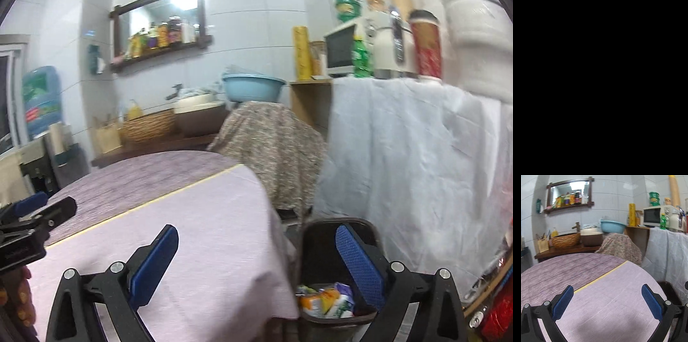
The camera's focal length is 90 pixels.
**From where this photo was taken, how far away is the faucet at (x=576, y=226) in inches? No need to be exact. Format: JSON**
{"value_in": 43}

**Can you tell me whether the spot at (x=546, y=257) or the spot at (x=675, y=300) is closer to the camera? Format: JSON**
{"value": "spot at (x=675, y=300)"}

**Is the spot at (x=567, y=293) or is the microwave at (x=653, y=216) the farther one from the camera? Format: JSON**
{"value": "microwave at (x=653, y=216)"}

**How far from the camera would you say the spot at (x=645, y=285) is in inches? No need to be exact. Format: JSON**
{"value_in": 4}

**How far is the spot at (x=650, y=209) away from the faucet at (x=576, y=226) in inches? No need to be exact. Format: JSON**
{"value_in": 40}

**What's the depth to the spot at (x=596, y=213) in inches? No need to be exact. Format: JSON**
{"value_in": 47}

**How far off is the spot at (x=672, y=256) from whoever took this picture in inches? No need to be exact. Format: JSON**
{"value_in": 20}

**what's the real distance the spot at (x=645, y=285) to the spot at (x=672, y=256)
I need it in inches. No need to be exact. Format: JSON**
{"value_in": 25}

